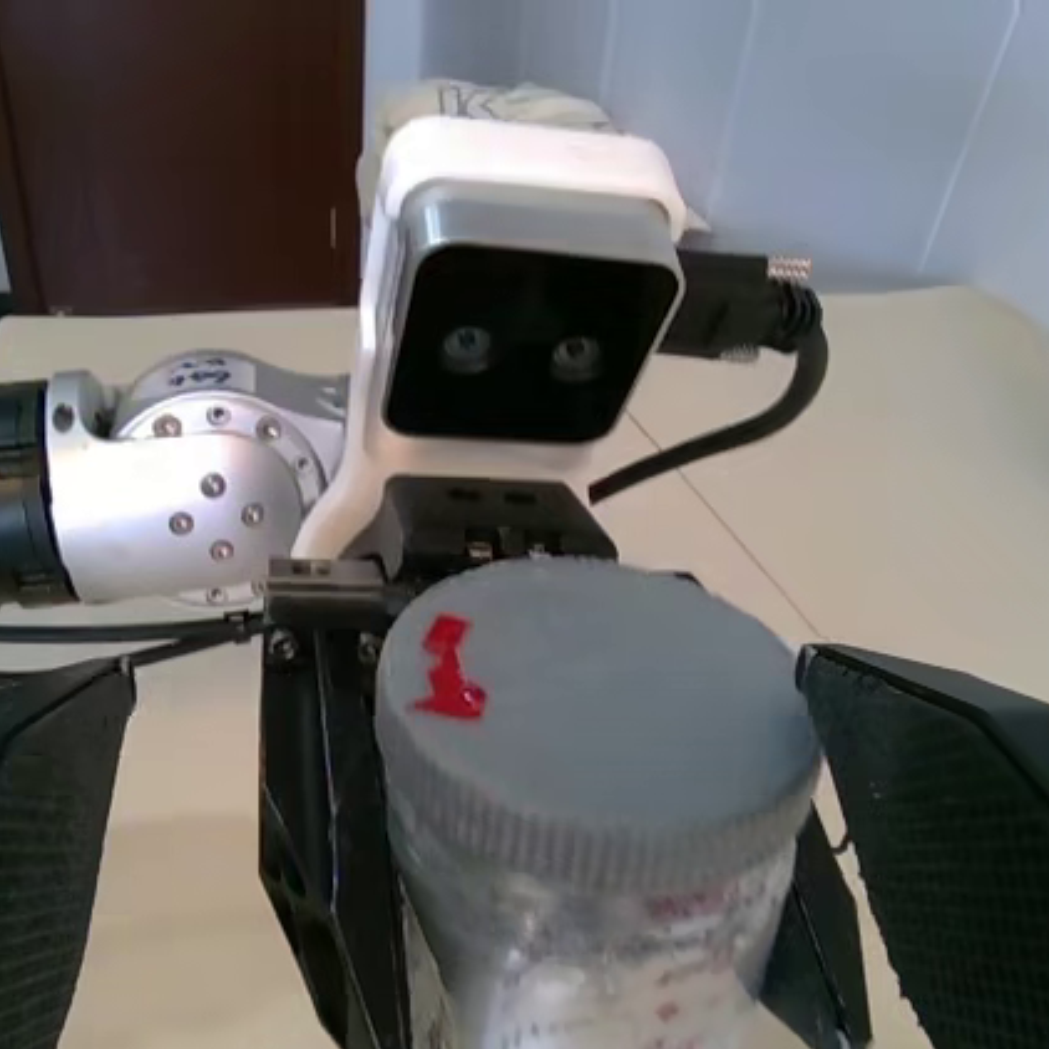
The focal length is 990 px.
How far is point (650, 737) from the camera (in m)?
0.10
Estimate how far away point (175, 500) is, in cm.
22.0
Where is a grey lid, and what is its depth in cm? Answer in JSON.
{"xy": [640, 756], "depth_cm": 9.5}
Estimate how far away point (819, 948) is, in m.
0.12
